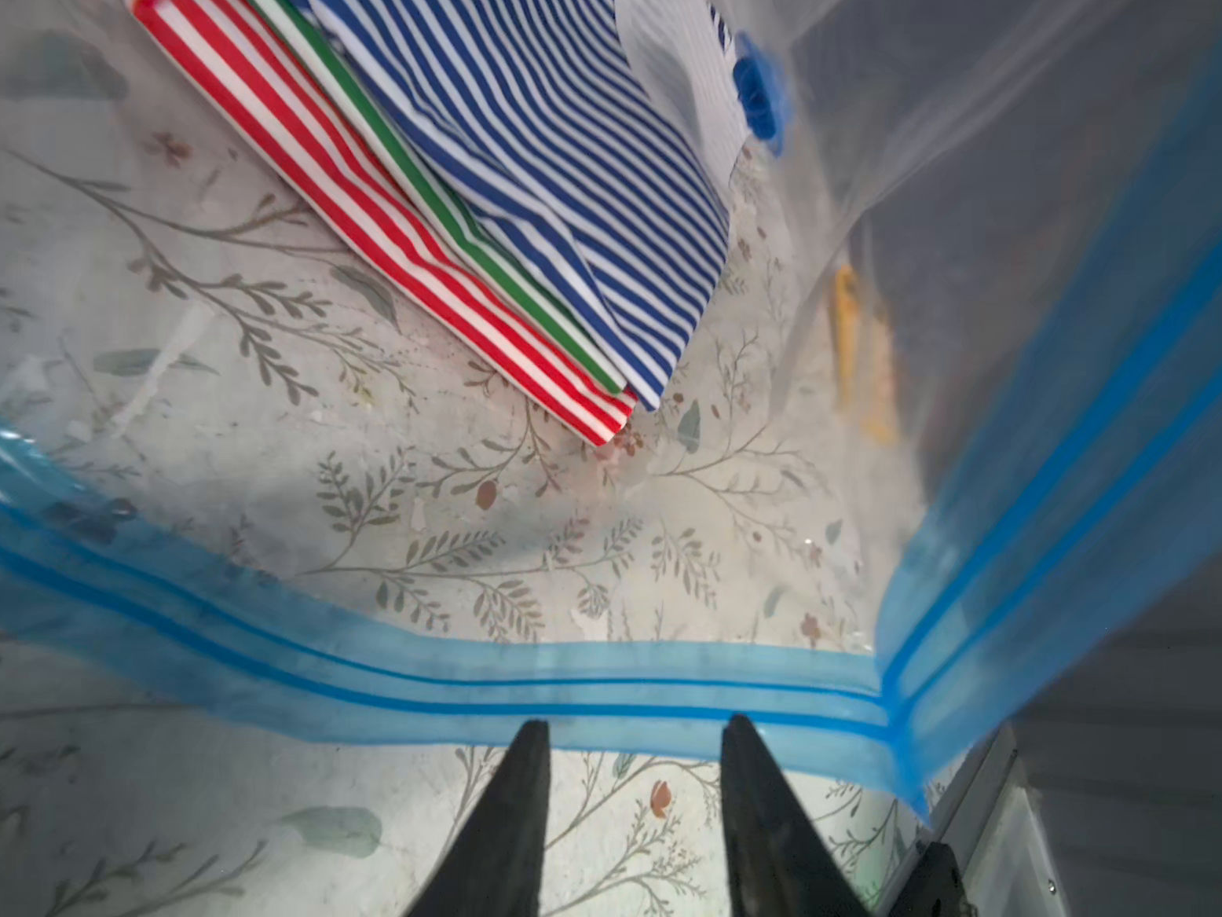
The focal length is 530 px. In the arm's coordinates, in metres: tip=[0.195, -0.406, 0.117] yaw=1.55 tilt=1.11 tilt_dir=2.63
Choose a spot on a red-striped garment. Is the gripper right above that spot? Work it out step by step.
Red-striped garment: at (202, 21)
Going straight down, the gripper lands at: (414, 733)
Error right in the image ≈ -0.100 m
Error up in the image ≈ 0.160 m
Image right, in the arm's axes = (cos(yaw), sin(yaw)) = (cos(1.55), sin(1.55)) = (0.021, 1.000)
Image up, in the arm's axes = (-sin(yaw), cos(yaw)) = (-1.000, 0.021)
Move = error right × image right + error up × image up = -0.100 × (0.021, 1.000) + 0.160 × (-1.000, 0.021) = (-0.162, -0.097) m
Target = tip + move = (0.195, -0.406) + (-0.162, -0.097) = (0.033, -0.503) m
Length of the move = √((-0.162)² + (-0.097)²) = 0.189 m
Lined up (within 0.02 m)? 0.189 ≥ 0.02, so no
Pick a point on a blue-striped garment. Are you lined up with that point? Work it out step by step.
Blue-striped garment: at (489, 60)
Going straight down, the gripper lands at: (414, 733)
Error right in the image ≈ -0.031 m (measured parallel to the ground, though from here the point appears right of the landing spot)
Error up in the image ≈ 0.201 m
Image right, in the arm's axes = (cos(yaw), sin(yaw)) = (cos(1.55), sin(1.55)) = (0.021, 1.000)
Image up, in the arm's axes = (-sin(yaw), cos(yaw)) = (-1.000, 0.021)
Move = error right × image right + error up × image up = -0.031 × (0.021, 1.000) + 0.201 × (-1.000, 0.021) = (-0.202, -0.027) m
Target = tip + move = (0.195, -0.406) + (-0.202, -0.027) = (-0.007, -0.433) m
Length of the move = √((-0.202)² + (-0.027)²) = 0.204 m
Lined up (within 0.02 m)? 0.204 ≥ 0.02, so no
